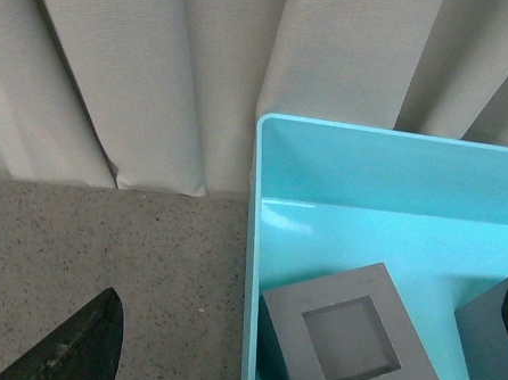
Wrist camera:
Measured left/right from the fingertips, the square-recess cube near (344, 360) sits 39 mm right.
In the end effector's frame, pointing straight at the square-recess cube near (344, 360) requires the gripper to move down.
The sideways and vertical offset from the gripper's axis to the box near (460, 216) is 184 mm right and 154 mm down.
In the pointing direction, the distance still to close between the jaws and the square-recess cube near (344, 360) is 118 mm.
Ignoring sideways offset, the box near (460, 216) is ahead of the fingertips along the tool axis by 307 mm.
